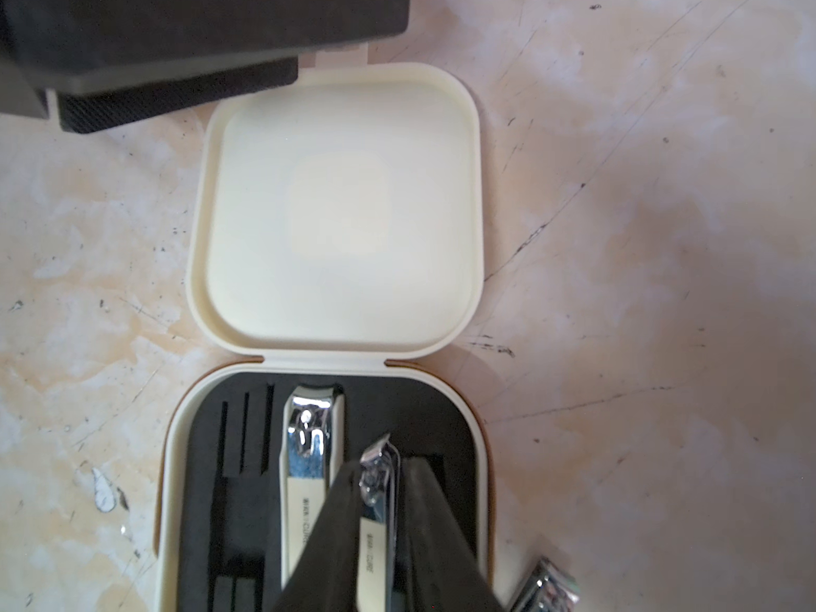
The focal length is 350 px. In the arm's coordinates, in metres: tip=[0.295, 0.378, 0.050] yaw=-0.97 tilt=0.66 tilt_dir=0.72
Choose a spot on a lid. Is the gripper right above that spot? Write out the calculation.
Lid: pixel (341, 213)
Where the gripper would land: (379, 490)
Gap right in the picture: about -0.017 m
Gap up in the picture: about 0.087 m
Picture right, in the arm's axes = (cos(yaw), sin(yaw)) = (cos(-0.97), sin(-0.97)) = (0.565, -0.825)
Picture up, in the arm's axes = (-sin(yaw), cos(yaw)) = (0.825, 0.565)
Move = gap right * picture right + gap up * picture up = -0.017 * (0.565, -0.825) + 0.087 * (0.825, 0.565) = (0.062, 0.063) m
Target = tip + move = (0.295, 0.378) + (0.062, 0.063) = (0.357, 0.441) m
Distance to move = sqrt(0.062^2 + 0.063^2) = 0.088 m
Lined up (within 0.02 m)? 0.088 >= 0.02, so no
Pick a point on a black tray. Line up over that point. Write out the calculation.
Black tray: pixel (418, 409)
Where the gripper would land: (379, 490)
Gap right in the picture: about 0.012 m
Gap up in the picture: about 0.019 m
Picture right, in the arm's axes = (cos(yaw), sin(yaw)) = (cos(-0.97), sin(-0.97)) = (0.565, -0.825)
Picture up, in the arm's axes = (-sin(yaw), cos(yaw)) = (0.825, 0.565)
Move = gap right * picture right + gap up * picture up = 0.012 * (0.565, -0.825) + 0.019 * (0.825, 0.565) = (0.022, 0.001) m
Target = tip + move = (0.295, 0.378) + (0.022, 0.001) = (0.317, 0.379) m
Distance to move = sqrt(0.022^2 + 0.001^2) = 0.022 m
Lined up already (within 0.02 m)? 0.022 >= 0.02, so no
